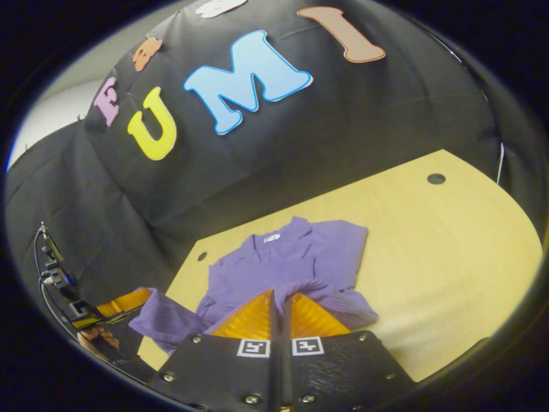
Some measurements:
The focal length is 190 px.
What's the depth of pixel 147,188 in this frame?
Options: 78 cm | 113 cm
78 cm
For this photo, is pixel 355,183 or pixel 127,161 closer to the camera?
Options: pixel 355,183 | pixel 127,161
pixel 355,183
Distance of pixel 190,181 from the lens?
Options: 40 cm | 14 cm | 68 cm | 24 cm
68 cm
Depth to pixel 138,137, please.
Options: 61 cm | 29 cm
61 cm
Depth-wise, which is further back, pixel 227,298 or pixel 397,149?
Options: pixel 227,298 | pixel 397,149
pixel 397,149
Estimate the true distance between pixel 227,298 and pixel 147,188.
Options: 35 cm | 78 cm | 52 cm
78 cm
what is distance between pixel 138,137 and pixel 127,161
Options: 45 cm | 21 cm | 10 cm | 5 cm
21 cm
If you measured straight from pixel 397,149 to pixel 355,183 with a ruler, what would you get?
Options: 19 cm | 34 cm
19 cm
